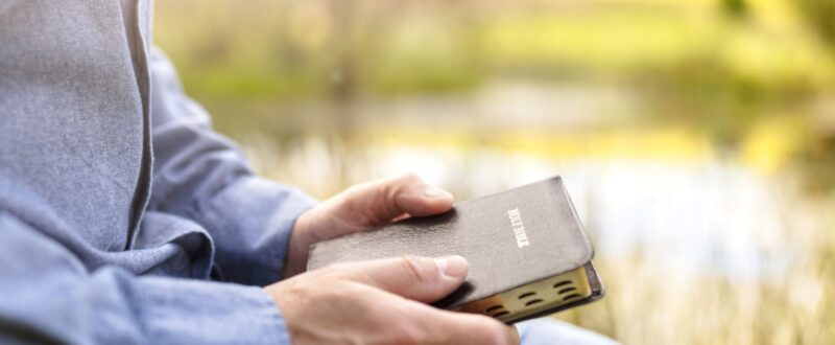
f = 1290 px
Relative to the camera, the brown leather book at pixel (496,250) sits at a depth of 745 millimeters.
